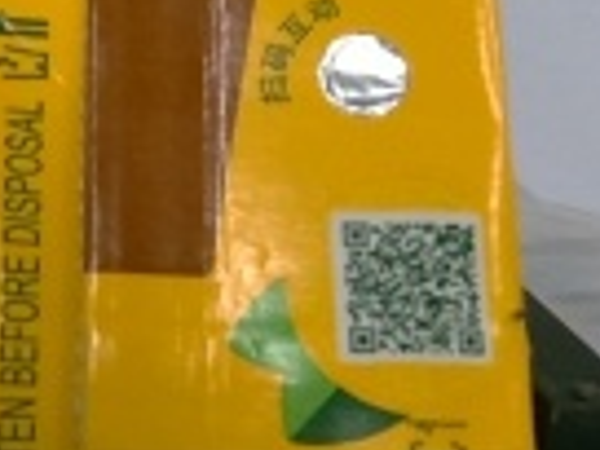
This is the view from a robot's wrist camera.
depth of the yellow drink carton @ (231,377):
7.2 centimetres
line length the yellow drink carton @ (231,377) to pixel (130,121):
2.2 centimetres
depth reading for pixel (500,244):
7.8 centimetres
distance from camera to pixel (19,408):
7.1 centimetres
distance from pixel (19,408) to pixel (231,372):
1.7 centimetres
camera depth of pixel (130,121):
7.7 centimetres
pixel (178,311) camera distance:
7.3 centimetres
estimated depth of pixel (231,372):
7.2 centimetres
